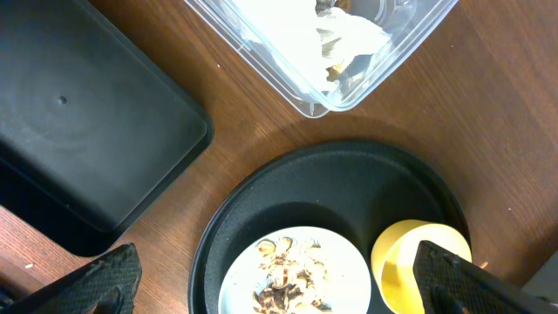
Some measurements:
(1) What's the along-axis gap between the gripper tips and the round black tray at pixel (343, 187)? Report lengths in cm. Use a full sentence.
Solution: Along the tool axis, the round black tray at pixel (343, 187) sits beyond the tool tip by 22.5 centimeters.
(2) What's the fingertip-to-target distance if the target is the shallow black rectangular tray at pixel (107, 131)? Report lengths in cm. Reply in plain English.
Solution: Distance from the fingertips to the shallow black rectangular tray at pixel (107, 131): 27.2 centimeters.
(3) By how much, and which way, is the round black tray at pixel (343, 187) off to the side of the gripper? Report lengths in cm. Use a full sentence.
Solution: The TCP must translate sideways to align with the round black tray at pixel (343, 187), by 7.8 centimeters to the right.
